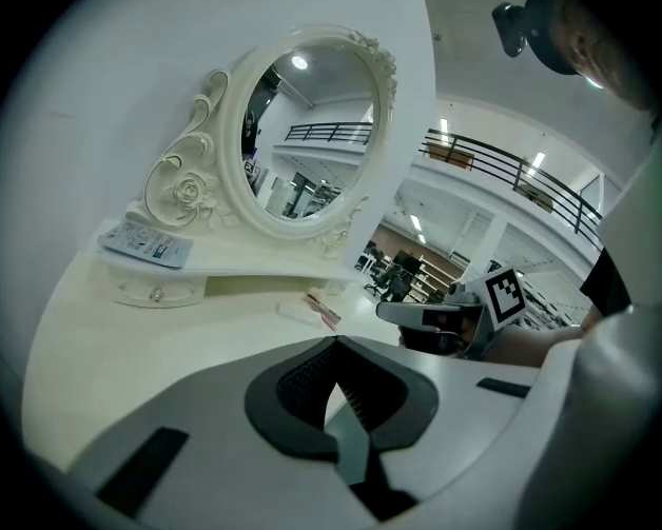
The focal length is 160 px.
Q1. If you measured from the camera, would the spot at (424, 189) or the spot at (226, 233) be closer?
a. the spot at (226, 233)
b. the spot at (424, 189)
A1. a.

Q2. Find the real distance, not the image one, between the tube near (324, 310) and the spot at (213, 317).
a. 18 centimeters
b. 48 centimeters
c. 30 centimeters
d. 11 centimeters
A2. c.

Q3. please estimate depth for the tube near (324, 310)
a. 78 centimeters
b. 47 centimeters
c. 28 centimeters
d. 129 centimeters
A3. b.

